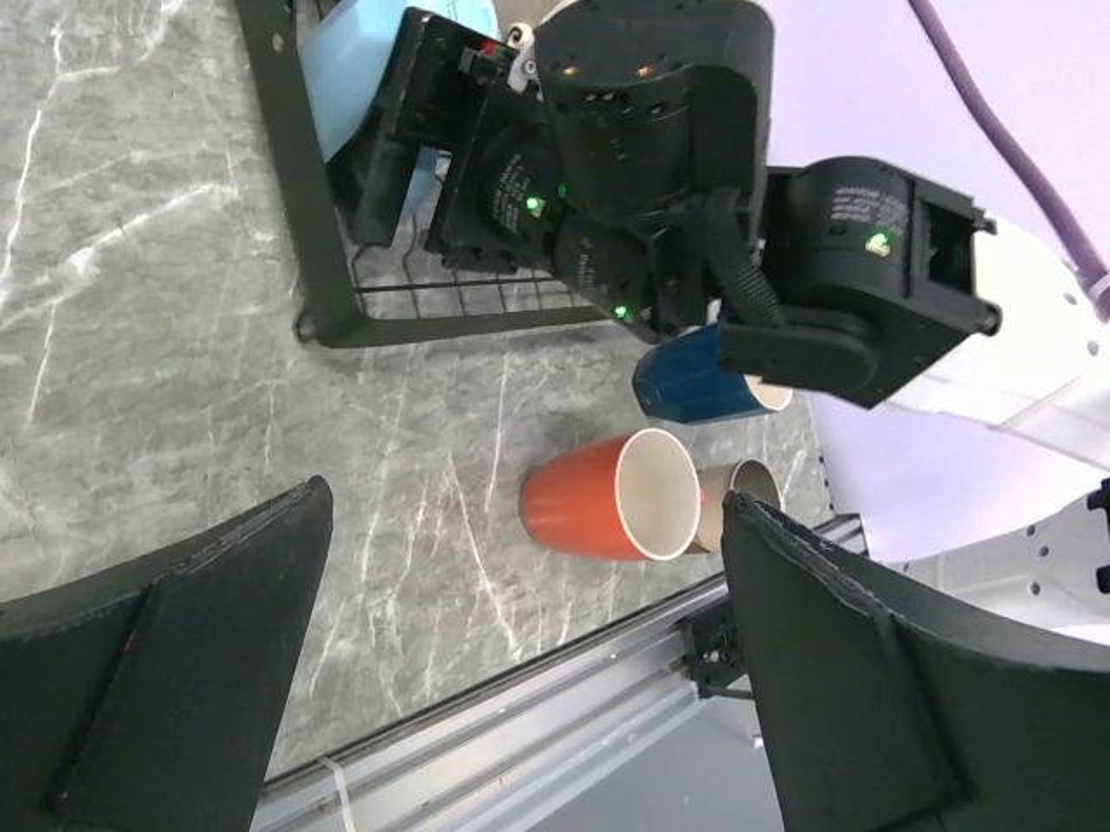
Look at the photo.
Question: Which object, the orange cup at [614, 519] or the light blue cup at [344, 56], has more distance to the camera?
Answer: the orange cup

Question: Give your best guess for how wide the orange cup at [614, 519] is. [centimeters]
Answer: ~7.4 centimeters

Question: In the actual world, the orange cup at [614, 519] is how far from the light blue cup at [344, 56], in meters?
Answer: ~0.284 meters

